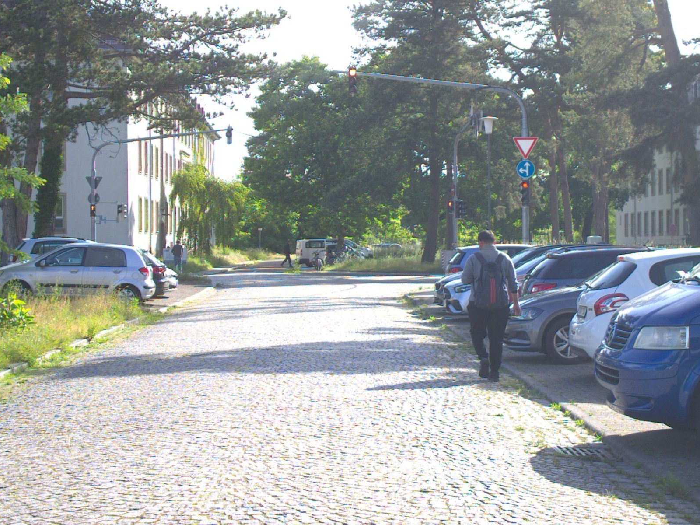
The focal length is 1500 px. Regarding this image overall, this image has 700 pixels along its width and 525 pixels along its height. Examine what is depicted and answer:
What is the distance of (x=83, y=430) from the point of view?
488 inches

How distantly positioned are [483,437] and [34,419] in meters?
4.05

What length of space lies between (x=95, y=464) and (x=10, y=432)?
2332 millimetres

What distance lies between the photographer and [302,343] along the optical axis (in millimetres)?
22588

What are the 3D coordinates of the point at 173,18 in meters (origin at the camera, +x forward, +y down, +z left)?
(57.76, -9.35, 6.79)

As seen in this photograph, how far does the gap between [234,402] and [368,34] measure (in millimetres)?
63575

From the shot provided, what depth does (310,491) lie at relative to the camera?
9.35m

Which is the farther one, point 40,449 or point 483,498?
point 40,449

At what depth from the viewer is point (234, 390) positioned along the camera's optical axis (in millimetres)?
15581

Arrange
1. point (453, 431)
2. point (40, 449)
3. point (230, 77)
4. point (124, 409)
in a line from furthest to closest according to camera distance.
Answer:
point (230, 77) → point (124, 409) → point (453, 431) → point (40, 449)

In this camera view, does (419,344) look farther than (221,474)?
Yes

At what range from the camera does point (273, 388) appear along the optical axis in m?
15.7

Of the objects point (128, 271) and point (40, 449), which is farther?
point (128, 271)

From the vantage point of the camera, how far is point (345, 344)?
22.3 meters

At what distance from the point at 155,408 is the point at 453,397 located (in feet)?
10.4

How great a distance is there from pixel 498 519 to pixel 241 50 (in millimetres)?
46856

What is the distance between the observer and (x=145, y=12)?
5227cm

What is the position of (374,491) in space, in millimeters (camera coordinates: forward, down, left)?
(9497, 1444, -155)

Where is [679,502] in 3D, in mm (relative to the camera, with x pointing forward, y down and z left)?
(9729, 1539, -2134)

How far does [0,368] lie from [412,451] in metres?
7.44

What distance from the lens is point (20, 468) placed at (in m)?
10.5

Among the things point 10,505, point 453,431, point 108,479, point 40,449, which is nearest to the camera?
point 10,505

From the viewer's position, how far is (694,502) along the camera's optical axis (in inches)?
377
